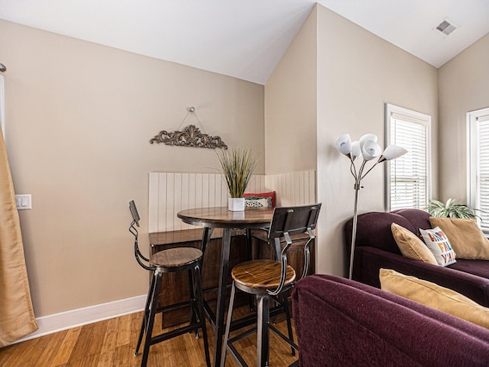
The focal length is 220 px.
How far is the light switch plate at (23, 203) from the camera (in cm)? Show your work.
Opposite edges: (15, 202), (32, 202)
Physical size ≈ 13.2 cm
Size in pixels = 32 - 15 = 17 px
Depth = focal length * physical size / size in pixels = 220 * 13.2 / 17 = 170.8 cm
